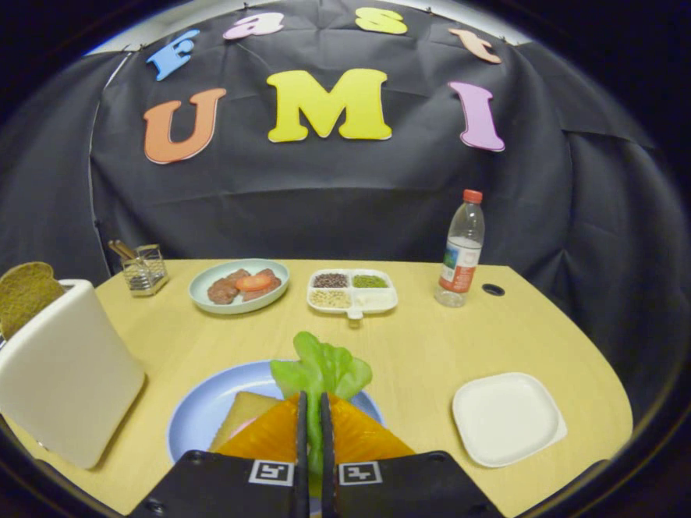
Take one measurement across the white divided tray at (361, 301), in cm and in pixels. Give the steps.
Physical span ≈ 16.5 cm
Edges: (307, 294), (396, 294)
Span in the image = 396 − 307 = 89 px
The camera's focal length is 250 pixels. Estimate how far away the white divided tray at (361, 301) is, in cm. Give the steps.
Depth = focal length × physical span ÷ span in the image = 250 × 16.5 ÷ 89 = 46.3 cm
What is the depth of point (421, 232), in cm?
71.3
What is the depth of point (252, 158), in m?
0.633
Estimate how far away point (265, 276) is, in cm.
50.9
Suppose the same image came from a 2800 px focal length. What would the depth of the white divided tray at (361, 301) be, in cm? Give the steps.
Depth = focal length × physical span ÷ span in the image = 2800 × 16.5 ÷ 89 = 519.1 cm
